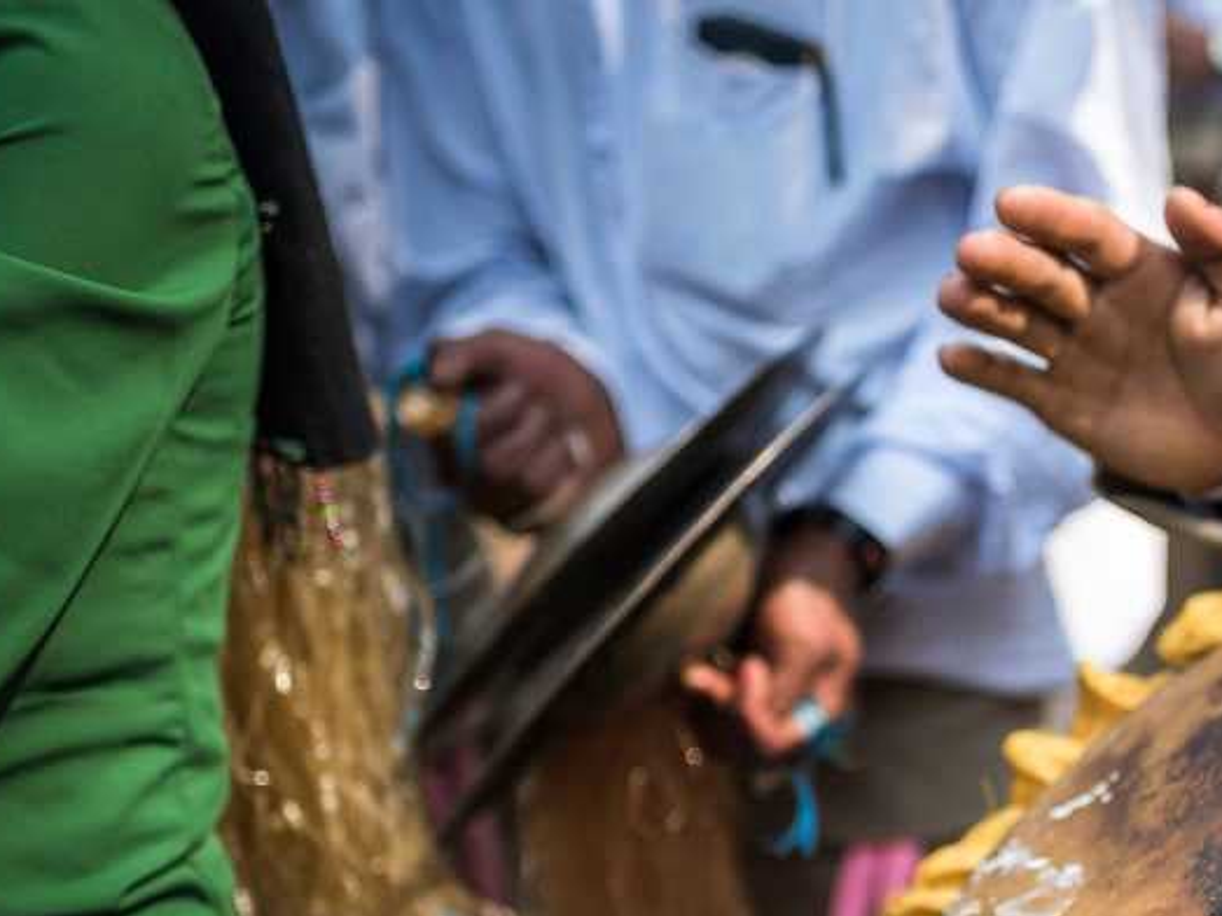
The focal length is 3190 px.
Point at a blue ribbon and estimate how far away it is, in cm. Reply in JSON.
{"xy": [804, 776], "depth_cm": 169.7}
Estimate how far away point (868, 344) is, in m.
1.75
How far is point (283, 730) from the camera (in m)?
1.50
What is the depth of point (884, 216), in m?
1.75
